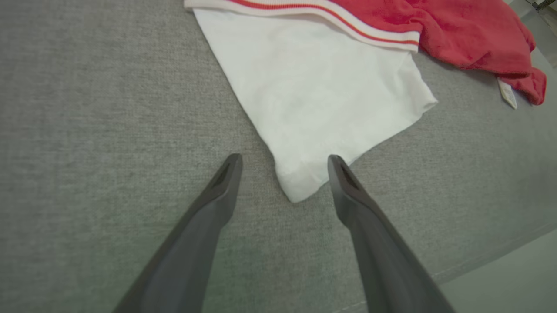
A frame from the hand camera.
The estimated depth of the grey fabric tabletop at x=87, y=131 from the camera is 8.4 cm.
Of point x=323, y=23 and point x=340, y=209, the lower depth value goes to point x=340, y=209.
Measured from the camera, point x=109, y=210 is 8.2 cm away.
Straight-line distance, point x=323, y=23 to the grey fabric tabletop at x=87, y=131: 14.6 cm.
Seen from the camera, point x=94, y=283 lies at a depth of 7.6 cm.
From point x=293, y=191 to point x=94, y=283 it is 8.8 cm.
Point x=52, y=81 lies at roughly 8.4 cm from the camera.
